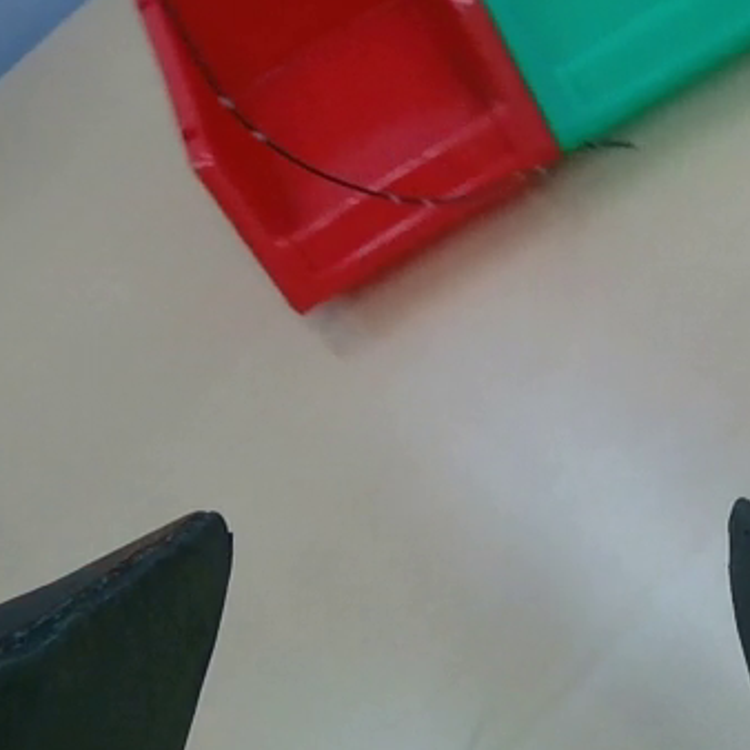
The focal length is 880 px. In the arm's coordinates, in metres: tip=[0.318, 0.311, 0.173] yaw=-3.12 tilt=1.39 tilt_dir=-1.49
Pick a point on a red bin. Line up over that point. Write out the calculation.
Red bin: pixel (320, 3)
Where the gripper would land: (631, 692)
Error right in the image ≈ -0.120 m
Error up in the image ≈ 0.328 m
Image right, in the arm's axes = (cos(yaw), sin(yaw)) = (cos(-3.12), sin(-3.12)) = (-1.000, -0.022)
Image up, in the arm's axes = (-sin(yaw), cos(yaw)) = (0.022, -1.000)
Move = error right * image right + error up * image up = -0.120 * (-1.000, -0.022) + 0.328 * (0.022, -1.000) = (0.127, -0.325) m
New position = tip + move = (0.318, 0.311) + (0.127, -0.325) = (0.445, -0.014) m
Distance to move = sqrt(0.127^2 + (-0.325)^2) = 0.349 m
Already lined up (within 0.02 m)? 0.349 >= 0.02, so no
